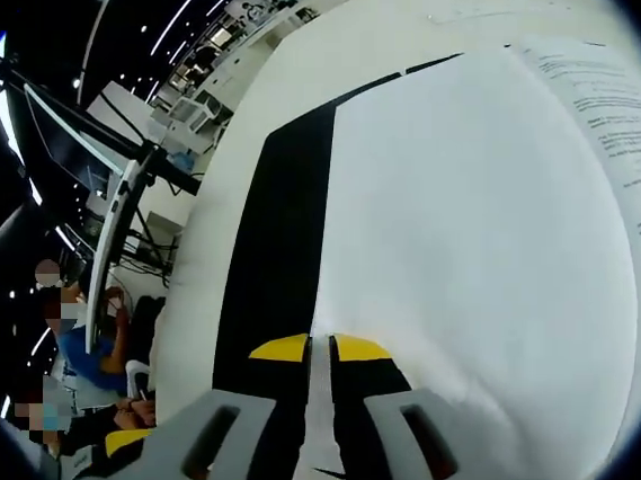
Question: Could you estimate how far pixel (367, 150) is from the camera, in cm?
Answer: 16.4 cm

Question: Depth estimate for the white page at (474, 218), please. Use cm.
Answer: 9.9 cm

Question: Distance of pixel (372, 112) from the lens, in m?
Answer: 0.178 m

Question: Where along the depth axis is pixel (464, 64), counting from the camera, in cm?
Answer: 12.9 cm

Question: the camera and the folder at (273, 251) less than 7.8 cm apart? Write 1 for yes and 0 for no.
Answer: 0

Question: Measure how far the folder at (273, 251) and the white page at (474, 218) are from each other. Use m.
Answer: 0.144 m

